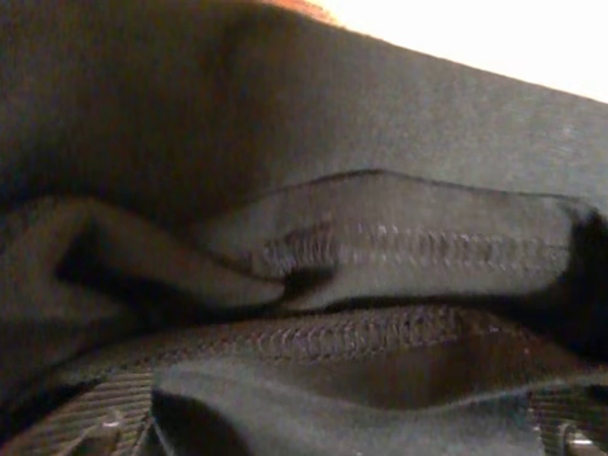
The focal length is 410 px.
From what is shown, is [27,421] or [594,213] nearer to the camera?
[27,421]

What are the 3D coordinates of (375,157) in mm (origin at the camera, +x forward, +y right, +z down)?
(90, 16, -16)

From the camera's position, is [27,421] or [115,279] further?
[115,279]

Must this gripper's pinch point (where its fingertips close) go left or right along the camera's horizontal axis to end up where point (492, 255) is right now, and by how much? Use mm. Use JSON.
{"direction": "right", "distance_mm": 36}

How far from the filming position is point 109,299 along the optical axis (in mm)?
95

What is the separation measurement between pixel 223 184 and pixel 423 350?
0.059 m

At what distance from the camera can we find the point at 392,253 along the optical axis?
0.299 feet

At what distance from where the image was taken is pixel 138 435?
9.6 centimetres

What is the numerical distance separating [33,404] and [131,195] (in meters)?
0.042

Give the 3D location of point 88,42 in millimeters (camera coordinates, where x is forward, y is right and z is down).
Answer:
(84, -42, -36)

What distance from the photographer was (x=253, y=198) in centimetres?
9.2

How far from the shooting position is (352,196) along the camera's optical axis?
0.091 meters

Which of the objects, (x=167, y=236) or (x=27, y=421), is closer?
(x=27, y=421)

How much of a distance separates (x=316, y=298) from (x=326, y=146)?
3.4 cm

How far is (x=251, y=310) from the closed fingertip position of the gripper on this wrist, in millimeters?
25

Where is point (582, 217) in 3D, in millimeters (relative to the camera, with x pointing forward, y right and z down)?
(94, 68, -3)

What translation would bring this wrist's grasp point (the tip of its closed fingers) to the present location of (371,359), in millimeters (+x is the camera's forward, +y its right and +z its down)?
(0, 7, -3)

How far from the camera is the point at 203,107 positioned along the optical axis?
0.288 feet

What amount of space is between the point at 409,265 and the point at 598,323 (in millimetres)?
53

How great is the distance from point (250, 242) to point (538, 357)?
0.068 metres

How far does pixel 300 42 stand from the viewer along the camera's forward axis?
85 mm

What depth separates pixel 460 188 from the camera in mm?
93

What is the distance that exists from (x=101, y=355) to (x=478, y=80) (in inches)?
3.86

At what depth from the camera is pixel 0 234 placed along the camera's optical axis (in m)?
0.092
